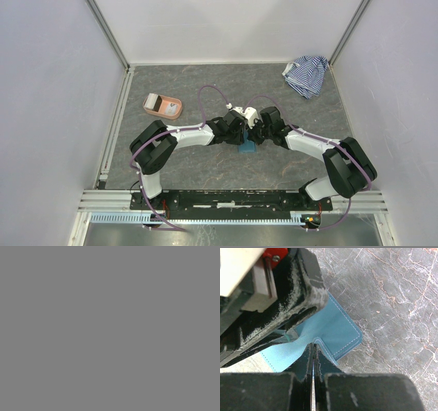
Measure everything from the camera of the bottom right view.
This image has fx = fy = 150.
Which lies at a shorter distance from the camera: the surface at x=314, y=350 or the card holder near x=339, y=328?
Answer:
Closer: the surface at x=314, y=350
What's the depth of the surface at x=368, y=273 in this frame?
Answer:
It's roughly 17.8 centimetres from the lens.
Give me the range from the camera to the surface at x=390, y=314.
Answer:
It's about 18.3 centimetres away.
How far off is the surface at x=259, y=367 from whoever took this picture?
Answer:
The surface at x=259, y=367 sits about 18.3 centimetres away.
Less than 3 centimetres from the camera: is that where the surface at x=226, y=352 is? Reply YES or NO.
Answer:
NO
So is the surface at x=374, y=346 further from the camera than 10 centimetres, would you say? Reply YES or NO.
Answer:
YES
